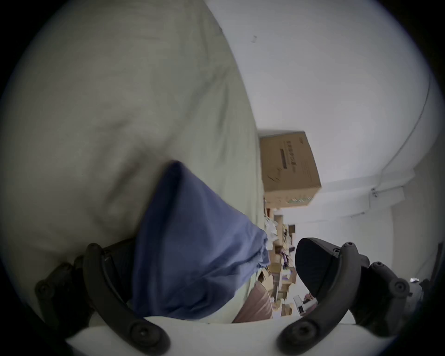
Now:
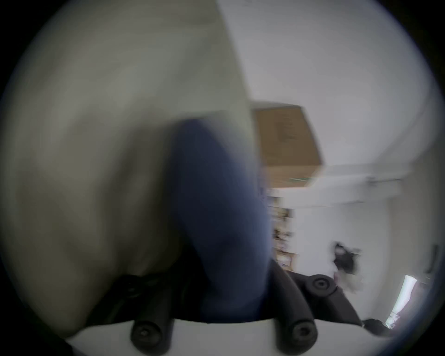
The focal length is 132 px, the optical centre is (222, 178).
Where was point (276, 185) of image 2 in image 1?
[280, 206]
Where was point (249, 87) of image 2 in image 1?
[254, 116]
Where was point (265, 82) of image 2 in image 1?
[268, 111]
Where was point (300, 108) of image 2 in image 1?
[304, 132]
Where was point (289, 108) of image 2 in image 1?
[292, 133]
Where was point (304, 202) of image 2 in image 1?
[312, 219]
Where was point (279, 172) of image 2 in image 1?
[282, 195]
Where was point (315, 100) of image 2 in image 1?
[315, 123]
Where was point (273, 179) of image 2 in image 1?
[277, 201]
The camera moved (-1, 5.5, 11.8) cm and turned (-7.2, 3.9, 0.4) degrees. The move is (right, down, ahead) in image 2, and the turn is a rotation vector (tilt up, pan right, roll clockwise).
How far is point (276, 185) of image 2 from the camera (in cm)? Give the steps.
Same point in image 1: (280, 206)
Lens distortion: small
Without the rotation = (280, 206) rotated by (7.2, -3.9, -0.4) degrees = (269, 188)
Shift in x = 269 - 276 = -7 px, too small to triangulate
Estimated depth ~ 127.3 cm
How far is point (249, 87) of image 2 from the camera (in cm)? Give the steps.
Same point in image 1: (254, 116)
Lens distortion: too large to triangulate
Estimated depth ~ 89.0 cm
